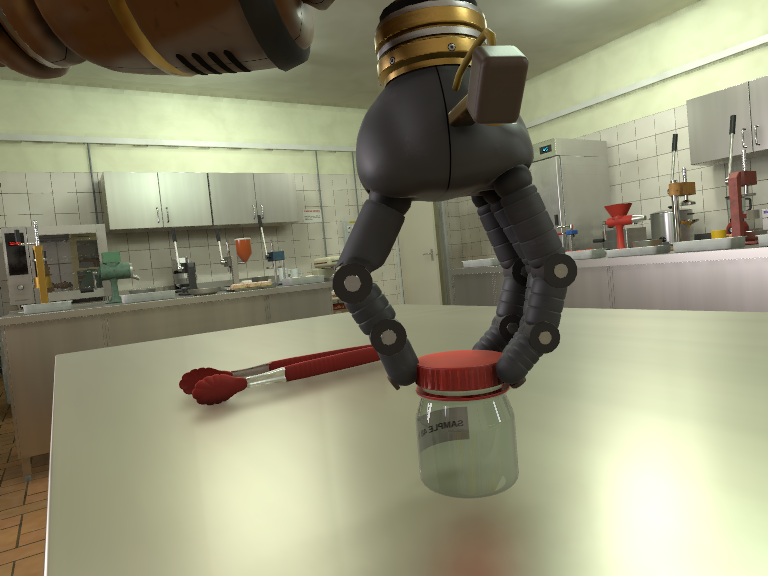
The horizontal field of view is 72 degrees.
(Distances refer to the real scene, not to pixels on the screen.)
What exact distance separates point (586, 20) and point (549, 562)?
18.336 ft

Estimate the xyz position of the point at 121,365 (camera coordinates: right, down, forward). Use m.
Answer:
(-0.436, 0.129, 0.880)

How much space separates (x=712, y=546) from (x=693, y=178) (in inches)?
216.89

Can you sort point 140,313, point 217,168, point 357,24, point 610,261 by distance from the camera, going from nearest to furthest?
point 610,261
point 140,313
point 357,24
point 217,168

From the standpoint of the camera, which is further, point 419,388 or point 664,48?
point 664,48

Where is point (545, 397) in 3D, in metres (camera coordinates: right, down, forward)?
(0.135, 0.092, 0.445)

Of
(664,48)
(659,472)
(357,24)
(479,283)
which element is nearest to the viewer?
(659,472)

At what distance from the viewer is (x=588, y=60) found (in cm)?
566.4

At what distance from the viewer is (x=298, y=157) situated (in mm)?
6413

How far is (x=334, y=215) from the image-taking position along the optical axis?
6.65 meters

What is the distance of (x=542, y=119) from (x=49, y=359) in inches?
216.62

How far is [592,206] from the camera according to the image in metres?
5.40

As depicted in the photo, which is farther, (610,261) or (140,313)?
(140,313)

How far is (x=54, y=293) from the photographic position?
175.66 inches

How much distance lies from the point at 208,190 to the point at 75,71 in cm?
154.2

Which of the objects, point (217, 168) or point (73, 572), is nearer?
point (73, 572)

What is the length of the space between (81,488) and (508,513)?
0.882 ft

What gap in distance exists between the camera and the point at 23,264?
14.274 ft

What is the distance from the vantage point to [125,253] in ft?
17.74

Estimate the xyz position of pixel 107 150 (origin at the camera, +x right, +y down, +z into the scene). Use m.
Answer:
(-2.782, -1.383, 5.337)

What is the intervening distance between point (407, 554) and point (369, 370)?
0.41m

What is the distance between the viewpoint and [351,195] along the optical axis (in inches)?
267.05

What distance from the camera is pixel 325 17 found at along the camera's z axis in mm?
4303
